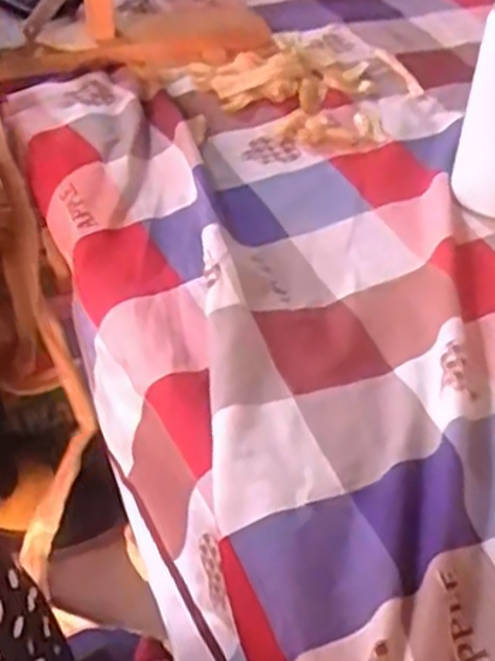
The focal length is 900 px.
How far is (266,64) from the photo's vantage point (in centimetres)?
81.6

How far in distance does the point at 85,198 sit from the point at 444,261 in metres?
0.279

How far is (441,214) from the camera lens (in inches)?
27.06

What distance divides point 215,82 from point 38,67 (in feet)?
0.566

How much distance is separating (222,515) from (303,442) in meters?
0.068

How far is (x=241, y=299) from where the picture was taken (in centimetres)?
59.6

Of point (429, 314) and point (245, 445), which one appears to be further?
point (429, 314)

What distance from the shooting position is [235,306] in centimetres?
59.0

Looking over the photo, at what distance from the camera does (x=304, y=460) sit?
20.52 inches

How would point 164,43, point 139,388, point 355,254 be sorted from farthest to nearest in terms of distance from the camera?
point 164,43 > point 355,254 > point 139,388

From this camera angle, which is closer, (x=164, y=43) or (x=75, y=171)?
(x=75, y=171)

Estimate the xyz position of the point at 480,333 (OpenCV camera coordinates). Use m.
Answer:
(0.157, 0.002, 0.601)

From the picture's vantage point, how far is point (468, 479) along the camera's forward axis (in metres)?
0.517

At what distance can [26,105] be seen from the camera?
83.1 cm

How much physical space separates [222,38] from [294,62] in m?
0.084

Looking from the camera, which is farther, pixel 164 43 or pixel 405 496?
pixel 164 43

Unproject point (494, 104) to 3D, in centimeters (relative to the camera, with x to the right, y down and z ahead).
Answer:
(17.8, -16.3, 63.5)

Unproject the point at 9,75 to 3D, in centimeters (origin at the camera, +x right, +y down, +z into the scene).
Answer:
(-22.8, -24.4, 85.9)

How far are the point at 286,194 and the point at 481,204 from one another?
15.4 cm

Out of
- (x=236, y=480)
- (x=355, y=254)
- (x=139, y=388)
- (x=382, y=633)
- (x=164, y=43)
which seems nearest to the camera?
(x=382, y=633)

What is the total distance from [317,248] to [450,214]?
0.352ft

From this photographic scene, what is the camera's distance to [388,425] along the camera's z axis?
1.796 feet

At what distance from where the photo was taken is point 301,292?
643 millimetres
